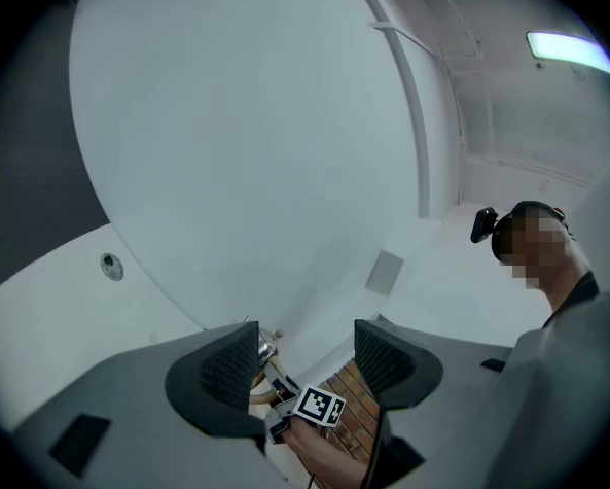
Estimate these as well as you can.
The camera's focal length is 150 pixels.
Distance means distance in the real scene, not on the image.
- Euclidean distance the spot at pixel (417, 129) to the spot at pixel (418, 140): 6.8 centimetres
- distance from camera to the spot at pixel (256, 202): 42.0 centimetres
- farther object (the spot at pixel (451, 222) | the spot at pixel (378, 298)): the spot at pixel (451, 222)
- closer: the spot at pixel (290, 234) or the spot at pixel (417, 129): the spot at pixel (290, 234)
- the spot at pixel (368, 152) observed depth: 56.2 centimetres
